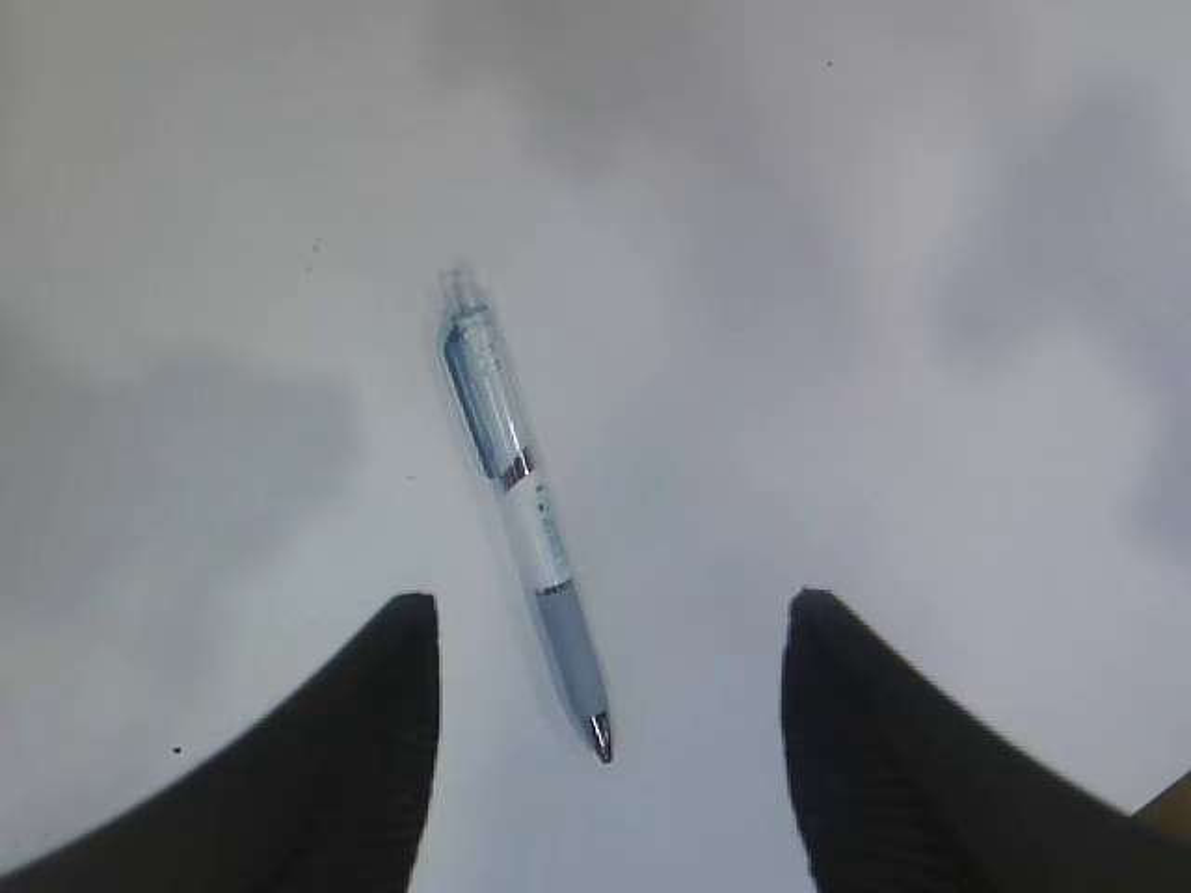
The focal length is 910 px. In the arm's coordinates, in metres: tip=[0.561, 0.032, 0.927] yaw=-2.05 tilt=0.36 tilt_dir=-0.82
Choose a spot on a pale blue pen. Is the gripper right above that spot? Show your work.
Pale blue pen: at (473, 348)
Spot straight below the gripper: (545, 511)
Error right in the picture: about -0.020 m
Error up in the picture: about 0.046 m
Picture right, in the arm's axes = (cos(yaw), sin(yaw)) = (cos(-2.05), sin(-2.05)) = (-0.461, -0.887)
Picture up, in the arm's axes = (-sin(yaw), cos(yaw)) = (0.887, -0.461)
Move = error right * picture right + error up * picture up = -0.020 * (-0.461, -0.887) + 0.046 * (0.887, -0.461) = (0.050, -0.003) m
Target = tip + move = (0.561, 0.032) + (0.050, -0.003) = (0.611, 0.029) m
Length of the move = sqrt(0.050^2 + (-0.003)^2) = 0.050 m
Lined up (within 0.02 m)? 0.050 >= 0.02, so no
